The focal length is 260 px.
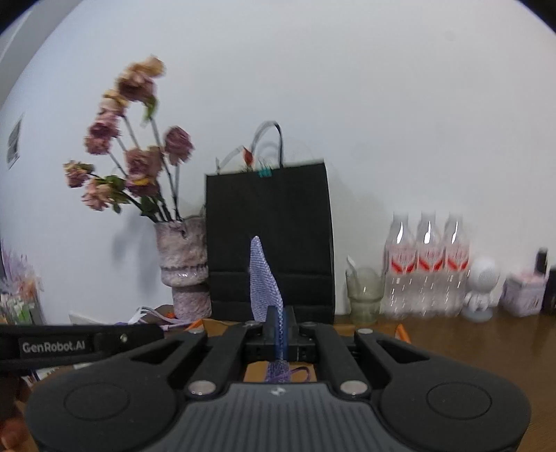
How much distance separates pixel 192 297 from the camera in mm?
577

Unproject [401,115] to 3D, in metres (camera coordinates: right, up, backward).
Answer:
(0.266, 0.294, -0.466)

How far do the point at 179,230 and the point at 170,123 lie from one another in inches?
13.23

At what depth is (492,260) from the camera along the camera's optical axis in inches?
16.66

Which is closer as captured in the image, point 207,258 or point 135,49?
point 207,258

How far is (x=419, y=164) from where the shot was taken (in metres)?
0.480

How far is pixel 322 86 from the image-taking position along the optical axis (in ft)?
1.635

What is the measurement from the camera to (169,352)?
0.076m

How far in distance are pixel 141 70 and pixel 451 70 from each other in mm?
650

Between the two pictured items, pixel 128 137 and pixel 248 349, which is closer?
pixel 248 349

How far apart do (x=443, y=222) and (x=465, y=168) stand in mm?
138

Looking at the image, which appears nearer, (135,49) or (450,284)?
(450,284)

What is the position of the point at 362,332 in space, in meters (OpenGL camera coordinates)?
(0.031, -0.030, -0.089)

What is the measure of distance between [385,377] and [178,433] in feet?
0.177

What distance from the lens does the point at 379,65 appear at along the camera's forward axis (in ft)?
1.470

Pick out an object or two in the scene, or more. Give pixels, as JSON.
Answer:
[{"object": "glass", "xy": [363, 292]}, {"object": "purple woven pouch", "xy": [264, 285]}]

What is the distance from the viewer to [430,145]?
18.19 inches

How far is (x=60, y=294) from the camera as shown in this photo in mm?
999
